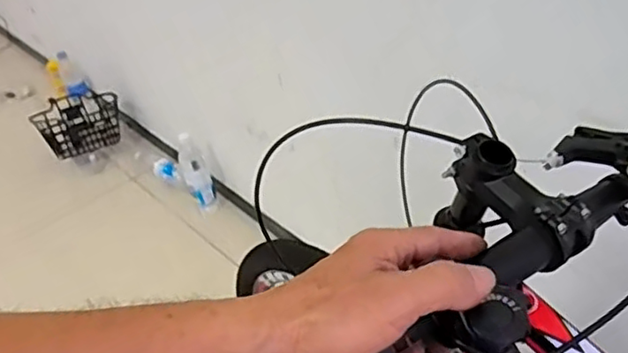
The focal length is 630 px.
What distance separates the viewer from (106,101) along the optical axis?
1960mm

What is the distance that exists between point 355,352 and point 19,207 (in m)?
1.918

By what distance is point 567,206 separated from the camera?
42.3cm

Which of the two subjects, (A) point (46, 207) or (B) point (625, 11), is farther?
(A) point (46, 207)

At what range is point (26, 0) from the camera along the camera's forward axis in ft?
7.530

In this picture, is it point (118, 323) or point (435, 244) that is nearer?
point (118, 323)

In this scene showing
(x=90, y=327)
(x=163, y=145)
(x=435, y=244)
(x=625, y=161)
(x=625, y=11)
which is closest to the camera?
(x=90, y=327)

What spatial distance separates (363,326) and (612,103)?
504mm

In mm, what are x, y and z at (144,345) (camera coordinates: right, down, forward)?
(-81, 81, 306)

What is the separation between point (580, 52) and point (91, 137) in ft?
5.288

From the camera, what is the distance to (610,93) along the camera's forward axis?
679 mm

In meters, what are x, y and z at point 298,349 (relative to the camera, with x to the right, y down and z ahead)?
(-0.008, 0.088, 0.319)

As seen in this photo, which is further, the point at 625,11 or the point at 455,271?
the point at 625,11

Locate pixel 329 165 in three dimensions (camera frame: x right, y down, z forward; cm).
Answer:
(3.2, -2.2, 126.7)

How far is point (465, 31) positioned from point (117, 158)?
1.446 m

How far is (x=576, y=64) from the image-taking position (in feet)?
2.273

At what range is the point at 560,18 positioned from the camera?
68.4 centimetres

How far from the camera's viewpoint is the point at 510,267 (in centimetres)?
40.7

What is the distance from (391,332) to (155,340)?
0.117m

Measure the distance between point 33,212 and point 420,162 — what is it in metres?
1.340

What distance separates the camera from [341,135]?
48.57 inches

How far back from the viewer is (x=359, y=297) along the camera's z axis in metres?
0.317

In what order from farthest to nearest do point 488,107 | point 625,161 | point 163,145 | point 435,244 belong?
point 163,145 > point 488,107 > point 625,161 > point 435,244
